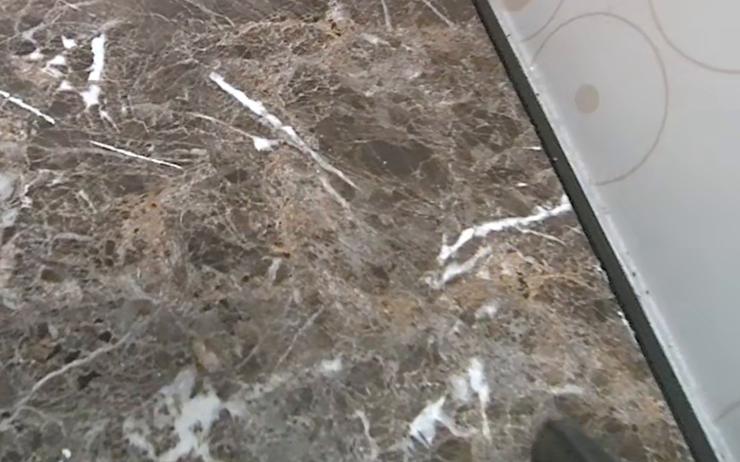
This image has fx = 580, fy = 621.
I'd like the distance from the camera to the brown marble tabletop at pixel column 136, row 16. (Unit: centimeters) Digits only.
25.6
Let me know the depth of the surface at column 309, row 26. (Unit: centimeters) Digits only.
30.1
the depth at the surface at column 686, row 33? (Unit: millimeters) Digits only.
350
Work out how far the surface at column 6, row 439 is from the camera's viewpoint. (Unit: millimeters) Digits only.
174
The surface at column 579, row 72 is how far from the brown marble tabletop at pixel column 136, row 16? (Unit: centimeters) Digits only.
28.8
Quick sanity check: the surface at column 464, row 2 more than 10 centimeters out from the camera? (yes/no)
Yes
